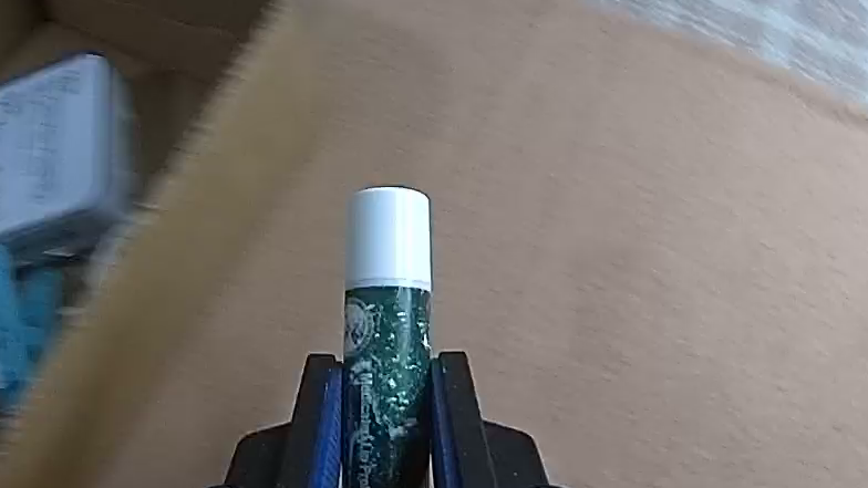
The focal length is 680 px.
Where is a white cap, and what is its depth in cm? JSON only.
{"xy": [389, 238], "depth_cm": 12.4}
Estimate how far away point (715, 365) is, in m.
0.185
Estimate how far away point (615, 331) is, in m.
0.195
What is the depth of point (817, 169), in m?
0.209
